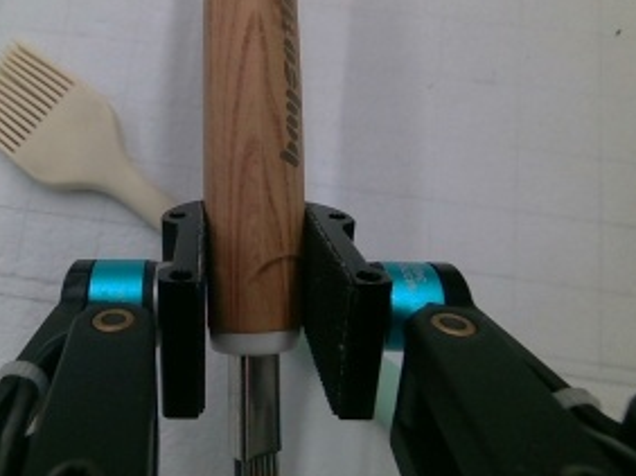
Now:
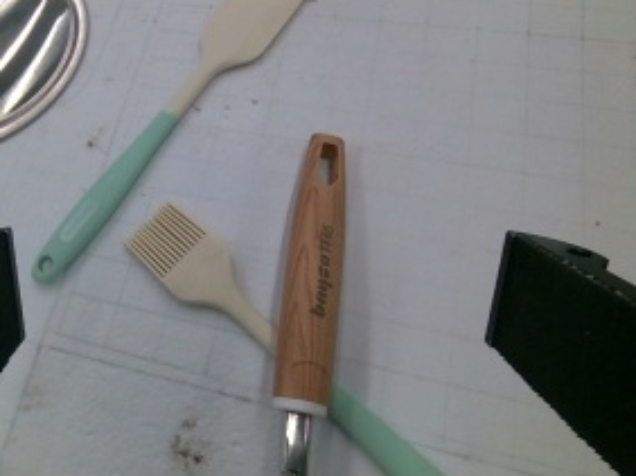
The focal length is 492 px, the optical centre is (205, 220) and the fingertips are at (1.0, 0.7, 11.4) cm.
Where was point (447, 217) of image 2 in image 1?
[421, 38]
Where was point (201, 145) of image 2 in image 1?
out of view
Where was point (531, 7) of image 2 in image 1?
out of view
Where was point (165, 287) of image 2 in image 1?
[21, 168]
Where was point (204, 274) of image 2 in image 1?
[75, 143]
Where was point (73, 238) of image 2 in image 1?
out of view
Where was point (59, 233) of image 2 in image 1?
out of view
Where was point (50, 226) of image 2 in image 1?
out of view
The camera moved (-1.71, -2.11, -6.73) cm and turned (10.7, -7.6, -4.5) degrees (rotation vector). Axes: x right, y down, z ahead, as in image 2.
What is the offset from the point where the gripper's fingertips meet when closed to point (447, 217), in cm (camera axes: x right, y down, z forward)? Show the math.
Match in image 1: (421, 38)
Lens distortion: small
Without the rotation = (421, 38) rotated by (-10.7, 7.6, 4.5) degrees = (502, 148)
Shift in y = 148 - 217 = -69 px
Pixels from centre = 148 - 220 = -72 px
Depth = (focal length * move down - pixels from centre * move ahead) / shift = (492 * (-2.11) - (-72) * (-6.73)) / (-69) = (-1038.12 - 484.56) / (-69) = -1522.68 / (-69) = 22.1 cm
Right of the camera = (x - centre x) * depth / focal length = (447 - 205) * 22.1 / 492 = 10.9 cm
Down from the camera = (y - centre y) * depth / focal length = (217 - 220) * 22.1 / 492 = -0.1 cm
From the fingertips = (right, down, depth) - fingertips = (10.9, -0.1, 22.1) - (1.0, 0.7, 11.4) = (9.9, -0.8, 10.7) cm
Between the fingers? no
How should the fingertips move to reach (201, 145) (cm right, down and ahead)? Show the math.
Match in image 1: out of view, so can't triangulate
Depth by eye ~ 24.9 cm
Right of the camera = (x - centre x) * depth / focal length = (201 - 205) * 24.9 / 492 = -0.2 cm
Down from the camera = (y - centre y) * depth / focal length = (145 - 220) * 24.9 / 492 = -3.8 cm
From the fingertips = (right, down, depth) - fingertips = (-0.2, -3.8, 24.9) - (1.0, 0.7, 11.4) = (-1.2, -4.5, 13.5) cm
Between the fingers? no
